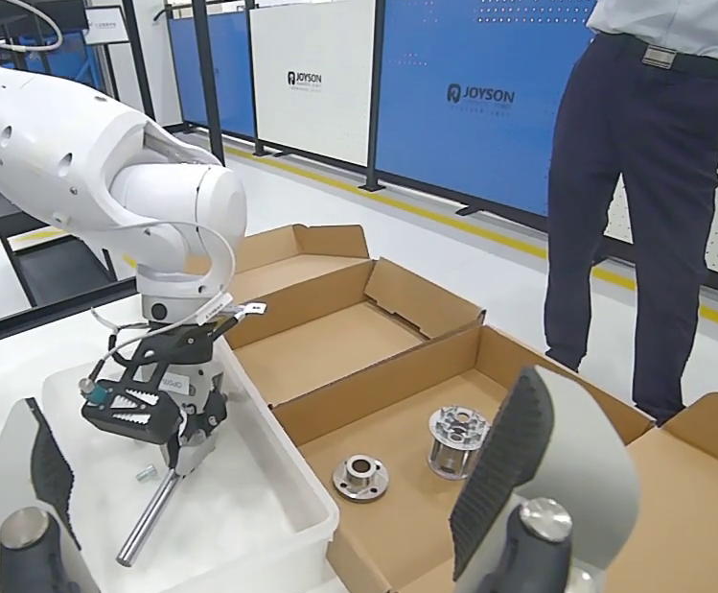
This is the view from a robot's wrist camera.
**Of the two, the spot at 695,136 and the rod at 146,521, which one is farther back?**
spot at 695,136

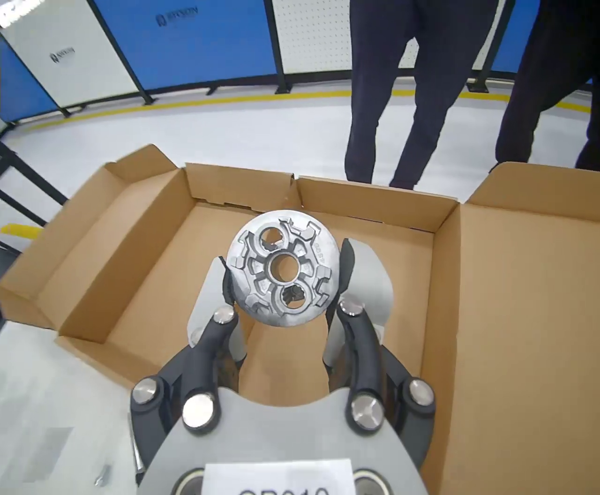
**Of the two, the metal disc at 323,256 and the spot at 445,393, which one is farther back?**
spot at 445,393

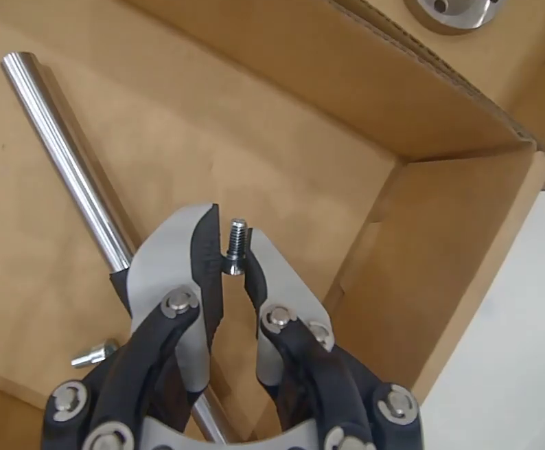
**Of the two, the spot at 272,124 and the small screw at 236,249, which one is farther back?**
spot at 272,124

